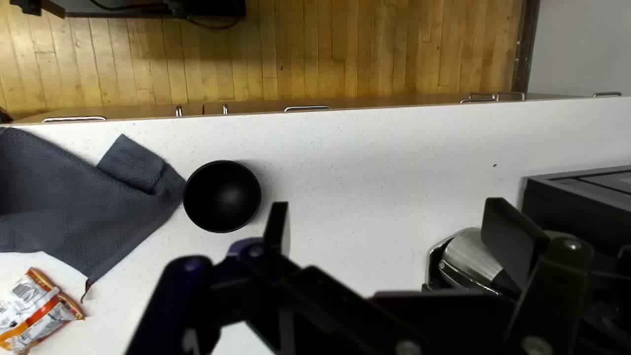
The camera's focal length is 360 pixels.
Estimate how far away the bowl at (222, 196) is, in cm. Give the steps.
Real span: about 12.1 cm
Edges: (183, 196), (261, 196)
Apparent span = 261 - 183 = 78 px
Depth = focal length * real span / apparent span = 360 * 12.1 / 78 = 55.8 cm
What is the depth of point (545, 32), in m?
1.447
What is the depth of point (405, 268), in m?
0.799
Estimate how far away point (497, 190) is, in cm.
81.5
